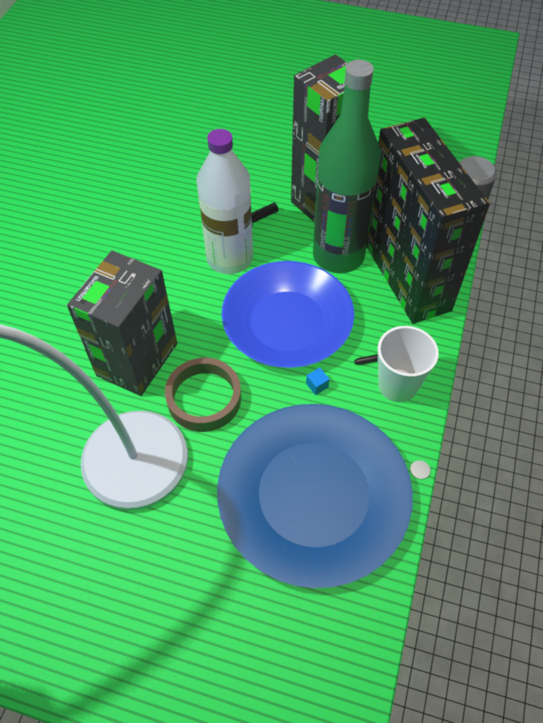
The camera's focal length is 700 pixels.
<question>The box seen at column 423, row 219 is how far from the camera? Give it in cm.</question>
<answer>The camera is 82.1 cm from the box seen at column 423, row 219.</answer>
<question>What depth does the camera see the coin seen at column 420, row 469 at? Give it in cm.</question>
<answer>It's 83.1 cm away.</answer>
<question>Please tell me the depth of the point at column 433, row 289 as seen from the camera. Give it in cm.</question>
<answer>Roughly 89.3 cm from the viewpoint.</answer>
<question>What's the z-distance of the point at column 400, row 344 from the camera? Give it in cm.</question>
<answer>86.8 cm, roughly.</answer>
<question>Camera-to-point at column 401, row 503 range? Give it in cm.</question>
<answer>The point at column 401, row 503 sits about 79.7 cm away.</answer>
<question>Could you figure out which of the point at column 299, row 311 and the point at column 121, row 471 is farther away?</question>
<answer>The point at column 299, row 311 is the farther one.</answer>
